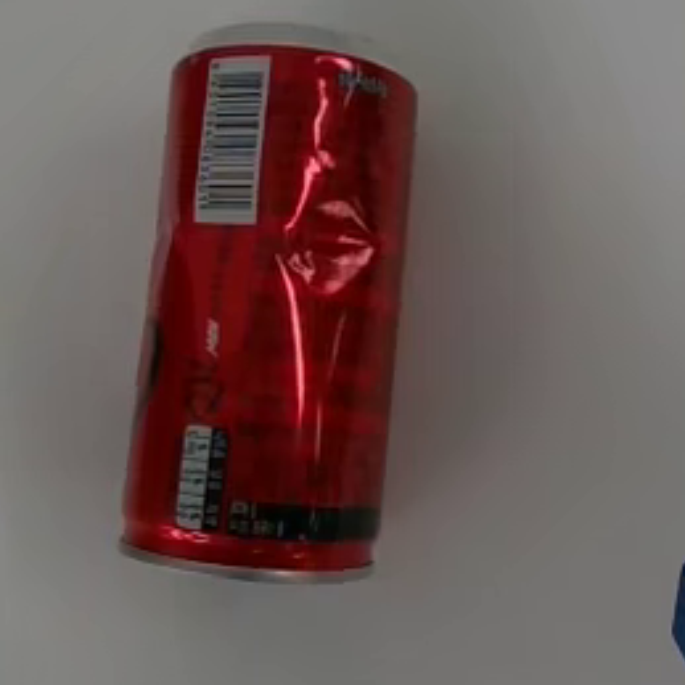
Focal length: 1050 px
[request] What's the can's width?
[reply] 0.049 m, roughly.
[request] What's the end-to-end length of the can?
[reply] 0.101 m, roughly.
